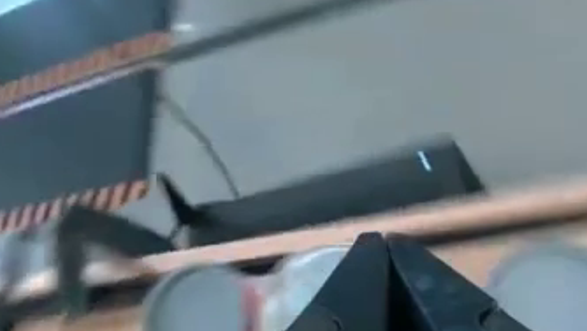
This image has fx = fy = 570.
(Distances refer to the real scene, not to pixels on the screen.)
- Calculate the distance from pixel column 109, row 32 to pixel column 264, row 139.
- 0.91 metres
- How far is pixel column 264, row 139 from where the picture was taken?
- 1.62 metres
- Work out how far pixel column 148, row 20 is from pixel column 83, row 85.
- 0.33 metres
